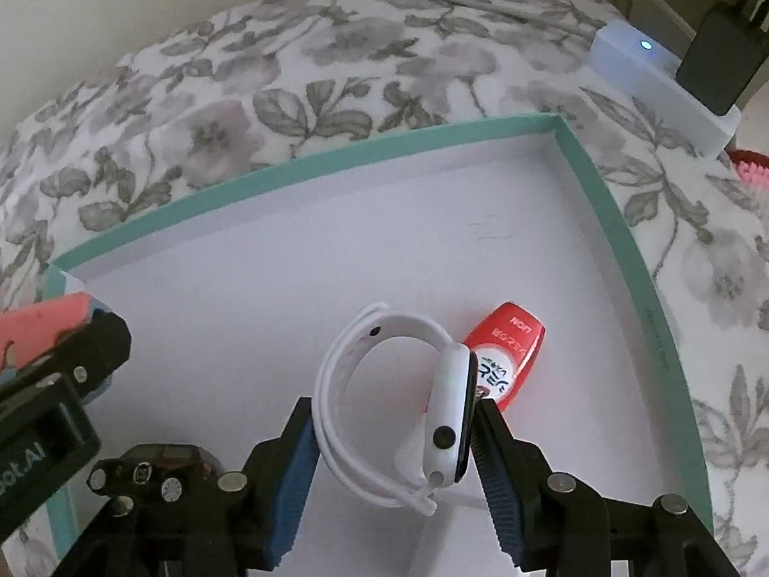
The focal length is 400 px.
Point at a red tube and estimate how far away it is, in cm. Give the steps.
Position in the image: (504, 349)
Edge pixels: (478, 323), (528, 374)
Span in the image = √((528 − 478)² + (374 − 323)²) = 71 px
Physical span ≈ 2.7 cm
Distance from the camera = focal length × physical span / span in the image = 400 × 2.7 / 71 = 15.2 cm
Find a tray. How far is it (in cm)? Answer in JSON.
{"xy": [321, 161], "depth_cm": 17.2}
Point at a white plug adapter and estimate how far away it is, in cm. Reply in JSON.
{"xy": [472, 570], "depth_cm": 11.0}
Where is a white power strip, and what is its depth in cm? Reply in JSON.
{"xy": [661, 77], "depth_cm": 18.3}
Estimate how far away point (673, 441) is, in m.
0.13
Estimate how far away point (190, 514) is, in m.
0.06
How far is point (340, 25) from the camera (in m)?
0.26
